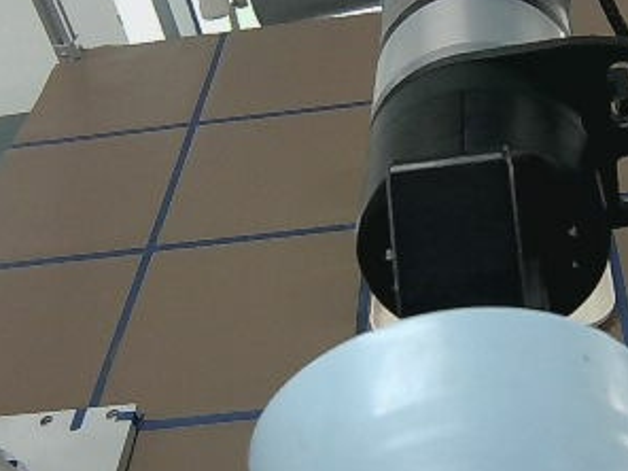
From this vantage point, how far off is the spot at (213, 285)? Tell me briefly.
Close to 100.2 cm.
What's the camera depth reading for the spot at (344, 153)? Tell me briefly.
112.6 cm or so.
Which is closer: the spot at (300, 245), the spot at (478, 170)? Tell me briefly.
The spot at (478, 170), by the look of it.
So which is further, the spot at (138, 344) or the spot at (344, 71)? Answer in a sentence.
My answer is the spot at (344, 71).
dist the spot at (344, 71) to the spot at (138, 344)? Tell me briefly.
Roughly 48.6 cm.
